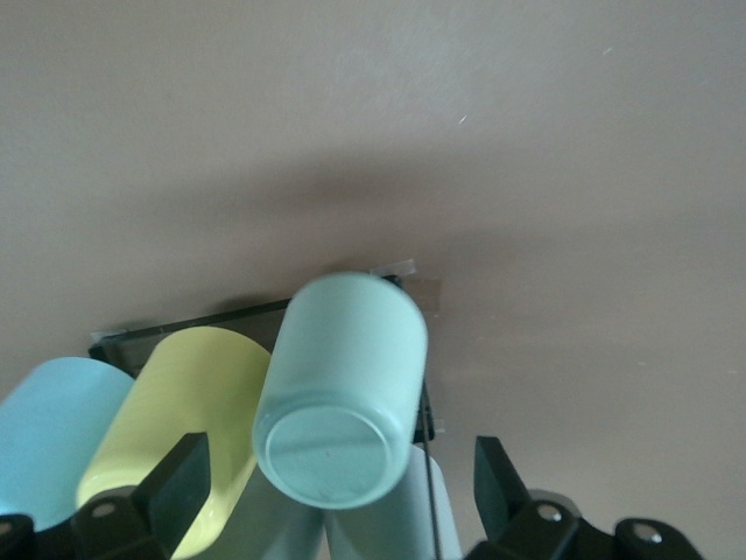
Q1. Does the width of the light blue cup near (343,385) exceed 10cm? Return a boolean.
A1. false

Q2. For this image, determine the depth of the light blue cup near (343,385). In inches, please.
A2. ~6.5in

